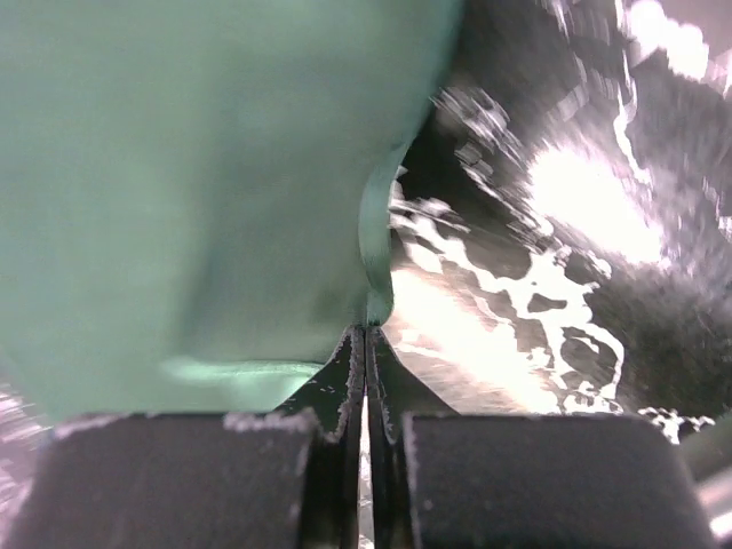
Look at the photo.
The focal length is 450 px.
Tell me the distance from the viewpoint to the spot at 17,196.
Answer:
That's 25.7 cm.
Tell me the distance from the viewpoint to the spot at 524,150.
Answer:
That's 17.3 cm.
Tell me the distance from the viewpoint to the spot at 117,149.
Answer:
That's 23.0 cm.
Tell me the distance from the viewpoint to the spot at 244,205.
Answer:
That's 22.3 cm.
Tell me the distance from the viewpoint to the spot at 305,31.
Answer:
That's 18.1 cm.
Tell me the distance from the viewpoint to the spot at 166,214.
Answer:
That's 23.8 cm.
